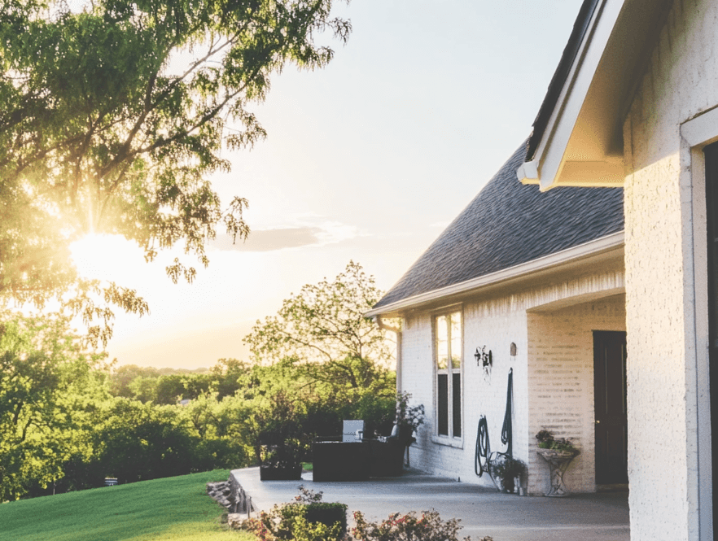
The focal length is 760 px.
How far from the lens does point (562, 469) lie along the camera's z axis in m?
10.8

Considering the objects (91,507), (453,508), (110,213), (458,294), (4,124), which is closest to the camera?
(4,124)

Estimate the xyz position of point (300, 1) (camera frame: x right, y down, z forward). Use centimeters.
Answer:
(-58, -265, 756)

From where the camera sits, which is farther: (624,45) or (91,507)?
(91,507)

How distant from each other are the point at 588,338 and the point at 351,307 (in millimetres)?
16084

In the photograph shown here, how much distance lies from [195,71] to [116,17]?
4.56ft

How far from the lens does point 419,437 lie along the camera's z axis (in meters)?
15.3

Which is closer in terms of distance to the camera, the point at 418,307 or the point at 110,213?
the point at 110,213

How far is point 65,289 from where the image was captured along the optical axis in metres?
6.92

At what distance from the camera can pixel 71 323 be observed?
27.3 ft

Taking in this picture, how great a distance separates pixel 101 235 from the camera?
7049 mm

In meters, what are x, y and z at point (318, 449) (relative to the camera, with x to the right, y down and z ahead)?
(-0.73, 3.24, 13.51)

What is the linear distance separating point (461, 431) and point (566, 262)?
16.9 ft

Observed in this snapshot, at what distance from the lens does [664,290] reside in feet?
11.8

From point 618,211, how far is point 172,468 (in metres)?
29.6

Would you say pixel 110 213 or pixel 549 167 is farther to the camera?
pixel 110 213

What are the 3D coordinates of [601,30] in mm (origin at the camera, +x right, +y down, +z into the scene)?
(1141, -1132, 3716)

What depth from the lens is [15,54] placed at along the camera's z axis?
5.29 metres

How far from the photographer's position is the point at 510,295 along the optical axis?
11.5 meters

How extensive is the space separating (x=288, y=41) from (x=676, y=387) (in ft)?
17.7

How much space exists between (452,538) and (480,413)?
22.2 feet

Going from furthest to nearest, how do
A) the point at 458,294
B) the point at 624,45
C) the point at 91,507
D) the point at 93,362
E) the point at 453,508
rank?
the point at 93,362 → the point at 91,507 → the point at 458,294 → the point at 453,508 → the point at 624,45

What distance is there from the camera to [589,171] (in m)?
4.35
